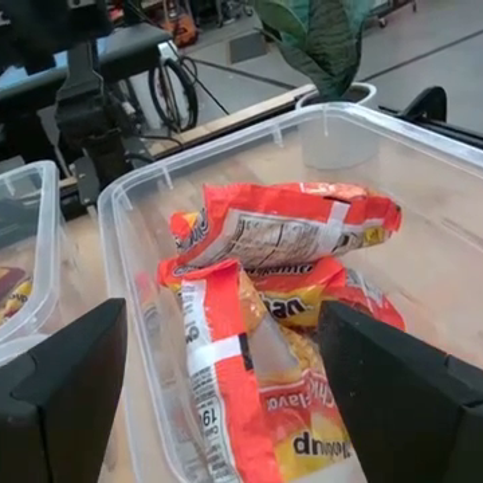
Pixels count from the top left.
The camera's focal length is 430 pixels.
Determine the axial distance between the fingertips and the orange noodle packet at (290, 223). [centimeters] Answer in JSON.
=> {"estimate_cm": 11.2}
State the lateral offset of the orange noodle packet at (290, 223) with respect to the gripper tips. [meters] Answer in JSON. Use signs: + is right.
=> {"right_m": 0.042}
